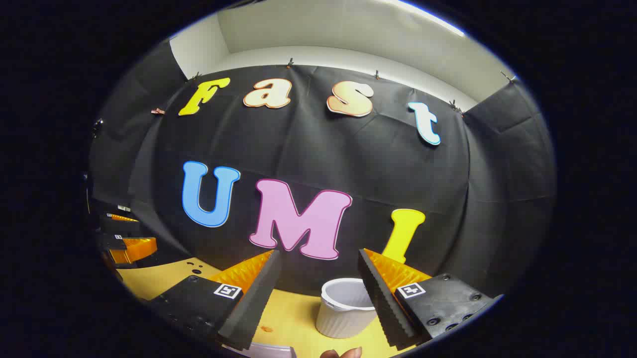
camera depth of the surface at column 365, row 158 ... 0.576 m
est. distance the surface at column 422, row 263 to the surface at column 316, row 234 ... 0.526 m
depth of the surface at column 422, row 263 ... 0.527 m
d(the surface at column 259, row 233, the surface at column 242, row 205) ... 0.144 m
